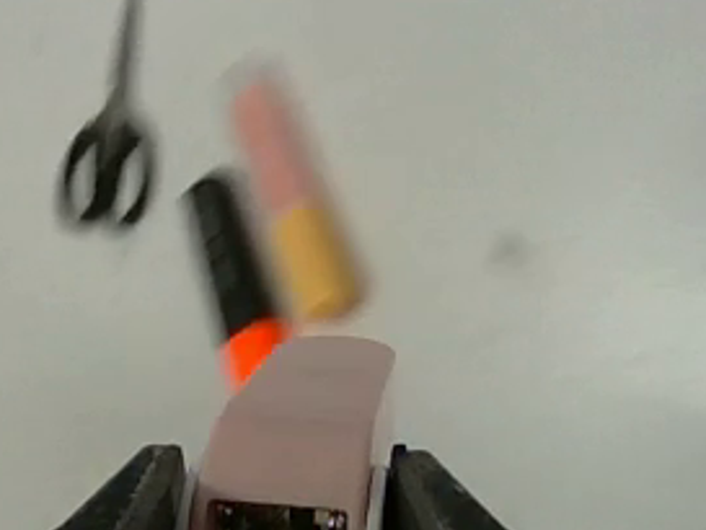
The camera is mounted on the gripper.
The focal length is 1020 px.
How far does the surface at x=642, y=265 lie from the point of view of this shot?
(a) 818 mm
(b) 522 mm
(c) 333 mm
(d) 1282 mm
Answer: c
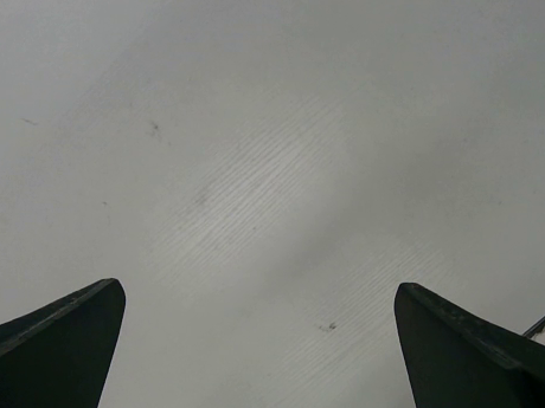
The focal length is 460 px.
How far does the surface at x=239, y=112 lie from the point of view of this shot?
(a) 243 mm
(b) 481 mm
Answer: b
